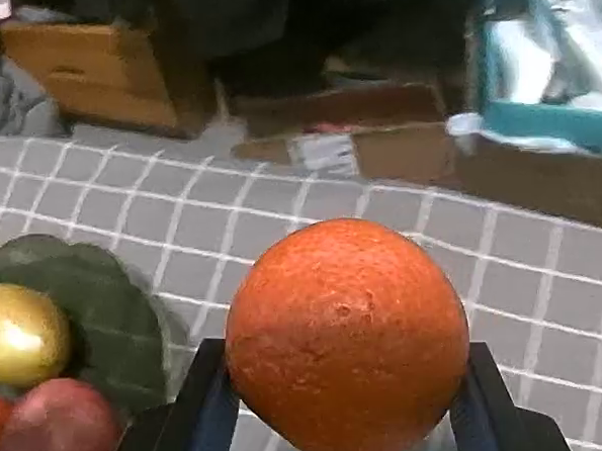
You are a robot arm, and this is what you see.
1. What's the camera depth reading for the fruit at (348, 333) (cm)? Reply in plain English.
The camera sees the fruit at (348, 333) at a depth of 9.6 centimeters.
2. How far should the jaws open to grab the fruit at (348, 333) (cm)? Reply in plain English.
The estimated width of the fruit at (348, 333) is 4.2 centimeters.
